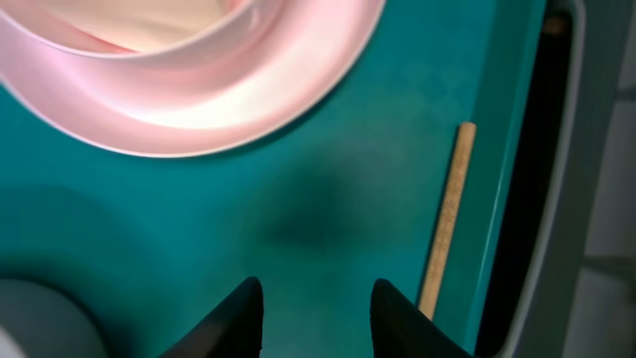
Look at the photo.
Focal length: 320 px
(1) The teal tray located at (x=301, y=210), left or right of the fingertips, and how much, in m?
Solution: 0.007 to the left
(2) From the camera, how far is the teal tray, in m?
Solution: 0.150
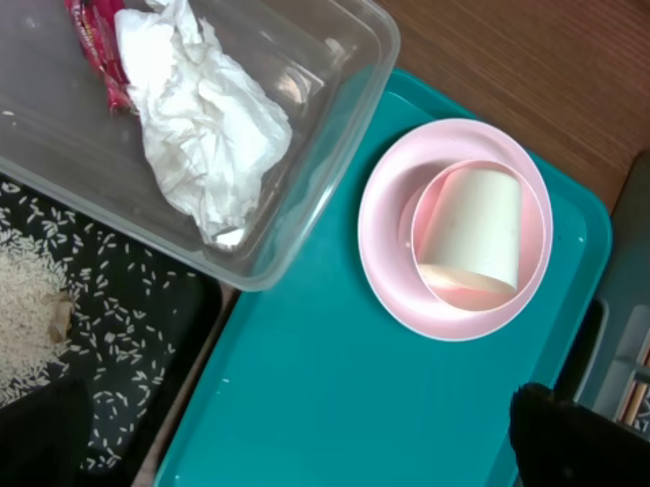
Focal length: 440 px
(3) The teal tray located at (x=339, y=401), left or right of the fingertips, and how much, in m?
Solution: 0.030 to the right
(4) From the camera, how far is the teal tray, in m?
Solution: 0.371
